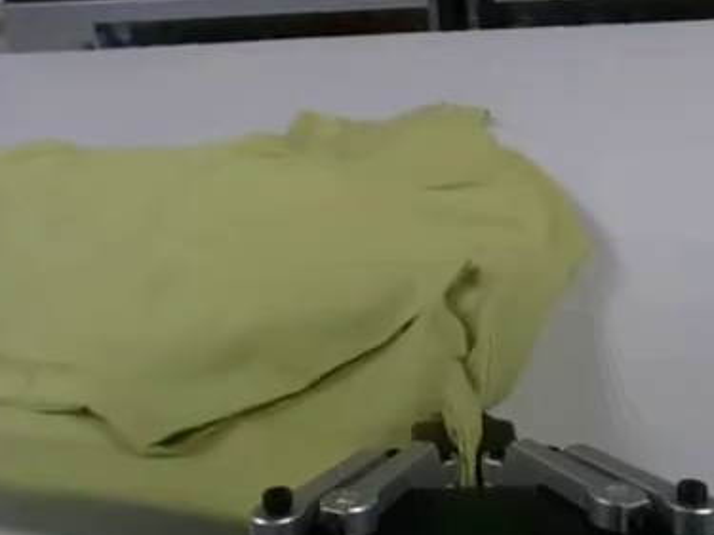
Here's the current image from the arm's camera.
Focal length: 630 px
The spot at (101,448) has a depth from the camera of 29.1 centimetres.
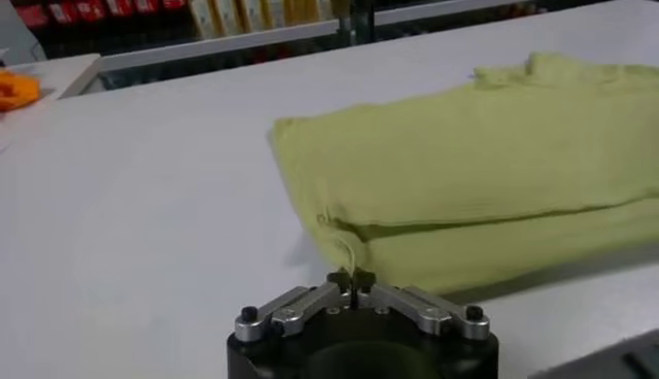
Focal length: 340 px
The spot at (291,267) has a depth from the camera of 26.6 centimetres.
